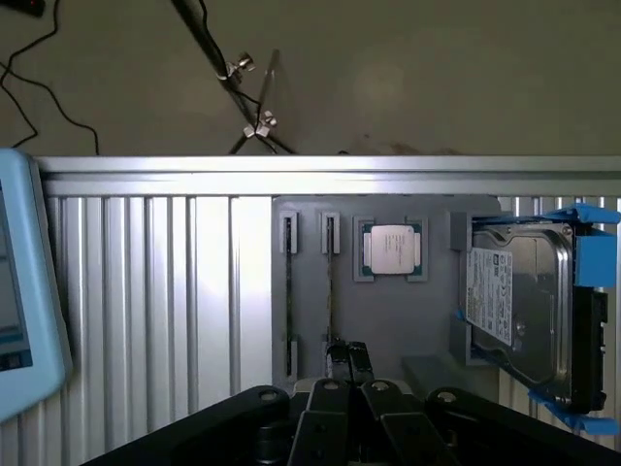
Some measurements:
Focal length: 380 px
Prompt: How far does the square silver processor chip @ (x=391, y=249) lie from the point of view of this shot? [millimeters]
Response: 328mm

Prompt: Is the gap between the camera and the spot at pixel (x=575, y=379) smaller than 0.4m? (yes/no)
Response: Yes

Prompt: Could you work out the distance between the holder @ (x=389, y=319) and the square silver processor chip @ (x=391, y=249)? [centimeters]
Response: 6.4cm

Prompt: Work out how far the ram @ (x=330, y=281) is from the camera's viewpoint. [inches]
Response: 13.3in

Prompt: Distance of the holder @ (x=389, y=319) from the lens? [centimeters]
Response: 34.2cm

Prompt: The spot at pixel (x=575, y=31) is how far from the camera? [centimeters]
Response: 118.9cm

